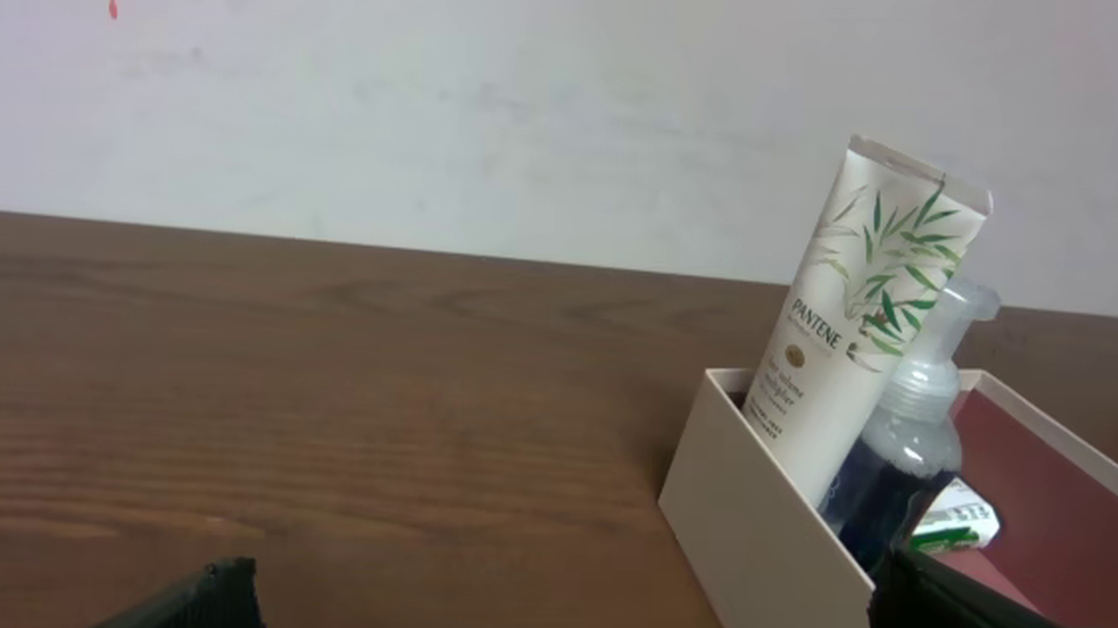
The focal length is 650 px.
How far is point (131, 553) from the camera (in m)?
0.281
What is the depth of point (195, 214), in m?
0.551
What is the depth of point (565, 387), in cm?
45.3
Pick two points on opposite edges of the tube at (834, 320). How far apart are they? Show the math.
Real size ~ 5.3 cm
Opposite edges: (786, 299), (904, 350)
Size in the image = sqrt((904 - 786)**2 + (350 - 299)**2) = 129 px
